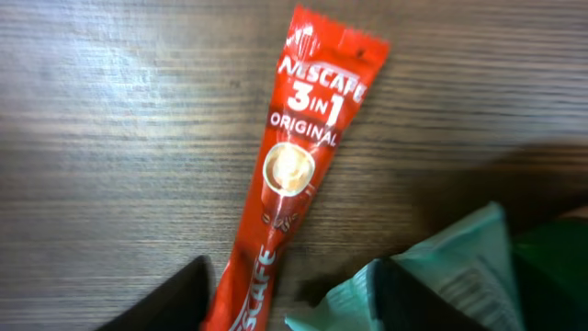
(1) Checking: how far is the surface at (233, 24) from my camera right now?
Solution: 106 mm.
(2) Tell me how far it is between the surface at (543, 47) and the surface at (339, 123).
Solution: 83 mm.
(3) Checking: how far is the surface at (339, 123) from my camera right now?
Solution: 99 mm.
